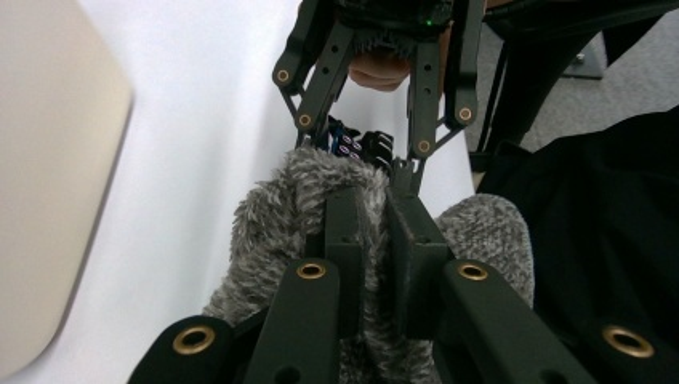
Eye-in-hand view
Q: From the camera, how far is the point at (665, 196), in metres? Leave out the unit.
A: 0.289
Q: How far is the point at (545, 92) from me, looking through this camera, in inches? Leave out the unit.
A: 18.1
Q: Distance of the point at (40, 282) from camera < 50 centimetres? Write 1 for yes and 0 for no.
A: 1
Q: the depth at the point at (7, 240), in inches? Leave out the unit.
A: 7.3
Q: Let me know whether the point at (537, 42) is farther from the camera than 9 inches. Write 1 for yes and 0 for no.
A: 1
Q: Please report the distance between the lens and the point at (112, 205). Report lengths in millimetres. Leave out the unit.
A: 271
